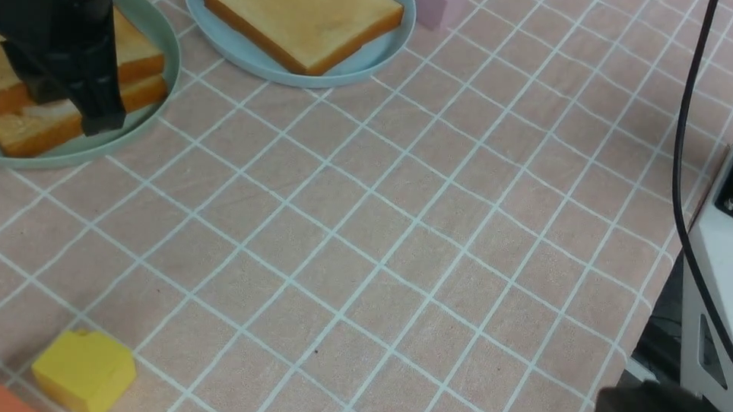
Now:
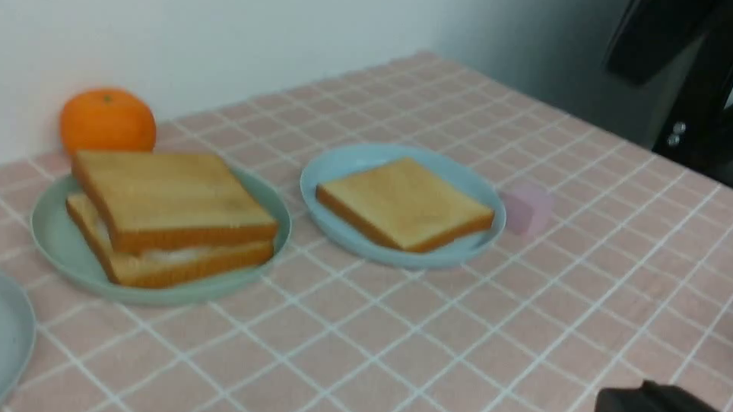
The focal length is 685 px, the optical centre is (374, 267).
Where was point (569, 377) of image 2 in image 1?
[477, 197]
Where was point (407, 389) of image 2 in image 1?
[321, 231]
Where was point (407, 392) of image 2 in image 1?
[321, 235]
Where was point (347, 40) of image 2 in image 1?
out of view
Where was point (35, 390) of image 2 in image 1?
out of view
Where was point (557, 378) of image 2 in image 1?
[465, 199]
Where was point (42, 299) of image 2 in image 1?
out of view
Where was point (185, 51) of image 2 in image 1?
out of view
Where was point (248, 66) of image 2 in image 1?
out of view
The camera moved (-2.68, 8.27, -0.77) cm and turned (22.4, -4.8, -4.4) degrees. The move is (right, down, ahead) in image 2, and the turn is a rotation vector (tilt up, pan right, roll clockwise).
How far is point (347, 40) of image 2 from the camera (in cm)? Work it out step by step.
In image 1: out of view, so can't triangulate
Estimated depth: about 89.2 cm
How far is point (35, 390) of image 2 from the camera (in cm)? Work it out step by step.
In image 1: out of view, so can't triangulate
Estimated depth: about 42.7 cm
